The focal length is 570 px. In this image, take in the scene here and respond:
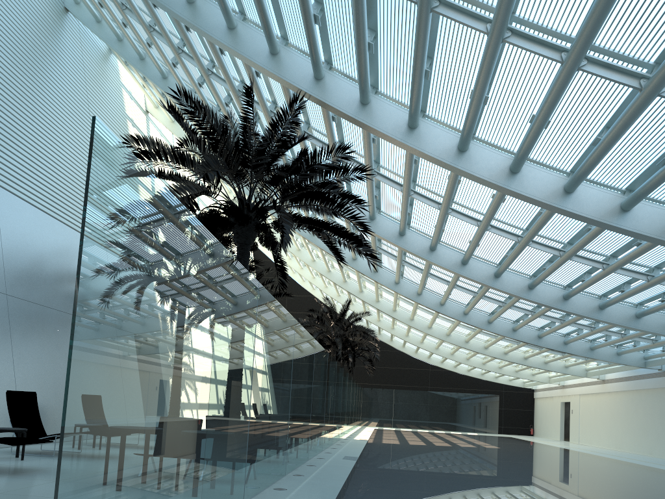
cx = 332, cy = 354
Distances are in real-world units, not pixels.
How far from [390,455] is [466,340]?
12951mm

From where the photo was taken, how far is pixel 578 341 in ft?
69.1

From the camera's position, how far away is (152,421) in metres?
3.92

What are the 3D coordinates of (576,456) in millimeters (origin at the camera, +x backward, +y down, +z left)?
(-19993, 3583, -8611)

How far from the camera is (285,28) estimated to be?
9.94m

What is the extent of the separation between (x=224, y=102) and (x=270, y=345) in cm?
1000

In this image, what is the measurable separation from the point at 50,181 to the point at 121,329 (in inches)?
541

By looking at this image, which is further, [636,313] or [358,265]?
[358,265]

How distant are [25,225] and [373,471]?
32.6 ft

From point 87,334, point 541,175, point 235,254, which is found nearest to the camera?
point 87,334

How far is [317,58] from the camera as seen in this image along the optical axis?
373 inches

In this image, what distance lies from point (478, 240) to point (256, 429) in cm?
843

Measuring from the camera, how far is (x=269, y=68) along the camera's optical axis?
10185 millimetres

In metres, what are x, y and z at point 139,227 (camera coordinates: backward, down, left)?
(-3.58, -0.81, 1.22)

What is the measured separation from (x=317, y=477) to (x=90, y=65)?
656 inches

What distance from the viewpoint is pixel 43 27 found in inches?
630

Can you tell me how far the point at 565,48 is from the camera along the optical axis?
21.9 ft

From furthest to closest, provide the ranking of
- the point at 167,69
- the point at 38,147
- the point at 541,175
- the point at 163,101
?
the point at 163,101, the point at 167,69, the point at 38,147, the point at 541,175

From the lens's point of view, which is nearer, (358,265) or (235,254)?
(358,265)

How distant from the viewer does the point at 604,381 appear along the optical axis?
1051 inches

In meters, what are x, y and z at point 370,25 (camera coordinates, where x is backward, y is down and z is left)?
(-8.45, -4.91, -0.57)

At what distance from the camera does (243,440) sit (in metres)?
6.52

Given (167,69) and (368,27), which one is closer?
(368,27)
